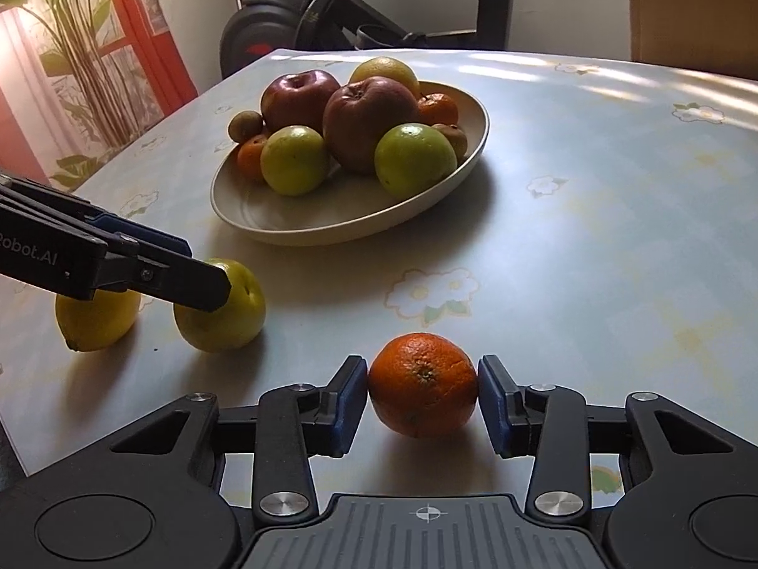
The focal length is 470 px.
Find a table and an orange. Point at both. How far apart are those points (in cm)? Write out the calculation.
Table: pixel (662, 258), depth ≈ 21.4 cm
Orange: pixel (423, 384), depth ≈ 13.5 cm
Gap across the image ≈ 12.6 cm
Depth gap = 21.4 − 13.5 = 7.9 cm
Straight-line distance = √(gap across the image² + depth gap²) = √(12.6² + 7.9²) = 14.9 cm
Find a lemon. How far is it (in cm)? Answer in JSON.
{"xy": [97, 318], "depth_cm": 21.5}
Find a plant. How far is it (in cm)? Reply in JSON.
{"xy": [63, 8], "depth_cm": 56.3}
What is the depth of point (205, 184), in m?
0.37
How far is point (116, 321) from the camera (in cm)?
22.6
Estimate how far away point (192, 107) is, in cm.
54.2
